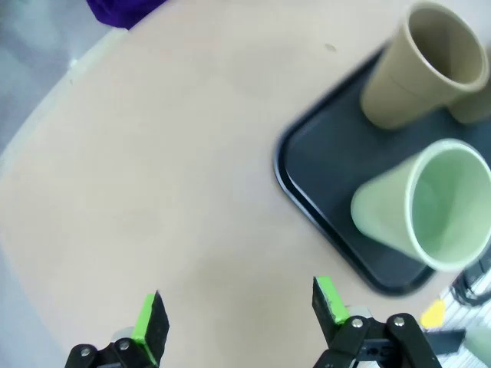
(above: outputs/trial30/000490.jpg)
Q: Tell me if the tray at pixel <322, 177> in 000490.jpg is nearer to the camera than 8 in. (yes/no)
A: no
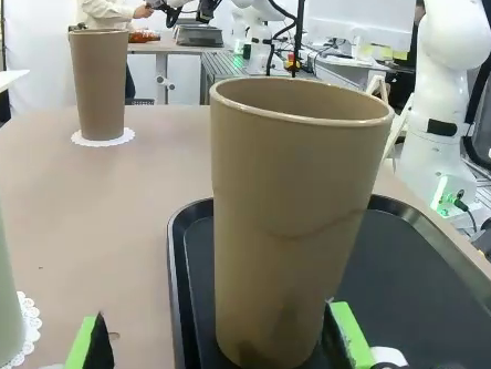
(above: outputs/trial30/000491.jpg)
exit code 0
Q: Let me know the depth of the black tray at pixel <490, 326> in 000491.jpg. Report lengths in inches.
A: around 10.4 in
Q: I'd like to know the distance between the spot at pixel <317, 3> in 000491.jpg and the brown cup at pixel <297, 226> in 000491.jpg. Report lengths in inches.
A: around 91.5 in
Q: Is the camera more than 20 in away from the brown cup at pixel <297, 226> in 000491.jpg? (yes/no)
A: no
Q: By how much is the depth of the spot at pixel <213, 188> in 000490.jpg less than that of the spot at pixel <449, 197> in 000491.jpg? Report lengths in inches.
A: 15.1 in
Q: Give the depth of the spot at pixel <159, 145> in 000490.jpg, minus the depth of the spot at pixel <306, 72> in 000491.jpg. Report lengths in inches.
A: -81.0 in
